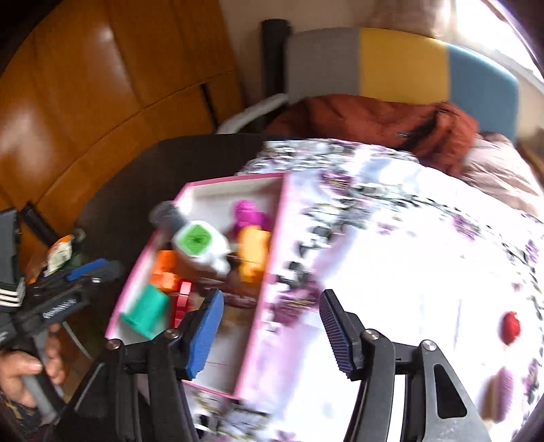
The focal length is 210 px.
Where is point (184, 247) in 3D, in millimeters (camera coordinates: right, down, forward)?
(-96, 10, 219)

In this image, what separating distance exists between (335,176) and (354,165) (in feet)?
0.18

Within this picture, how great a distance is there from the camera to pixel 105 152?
64.7 cm

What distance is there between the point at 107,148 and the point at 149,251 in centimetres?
78.8

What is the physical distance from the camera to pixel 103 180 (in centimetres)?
68.1

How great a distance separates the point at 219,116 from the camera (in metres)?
1.11

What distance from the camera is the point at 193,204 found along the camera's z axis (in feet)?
1.13

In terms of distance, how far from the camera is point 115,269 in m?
0.17

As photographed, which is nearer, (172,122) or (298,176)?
(298,176)

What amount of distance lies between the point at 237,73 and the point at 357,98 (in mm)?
947

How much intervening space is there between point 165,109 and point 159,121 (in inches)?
2.81

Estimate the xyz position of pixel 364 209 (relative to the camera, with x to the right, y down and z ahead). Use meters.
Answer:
(0.129, -0.039, 0.264)

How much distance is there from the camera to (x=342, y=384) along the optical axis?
0.14 metres

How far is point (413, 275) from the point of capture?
192 mm

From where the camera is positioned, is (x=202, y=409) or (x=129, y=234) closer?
(x=202, y=409)

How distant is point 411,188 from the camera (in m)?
0.28

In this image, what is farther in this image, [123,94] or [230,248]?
[123,94]

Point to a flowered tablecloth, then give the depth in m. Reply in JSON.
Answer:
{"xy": [390, 238], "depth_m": 0.226}
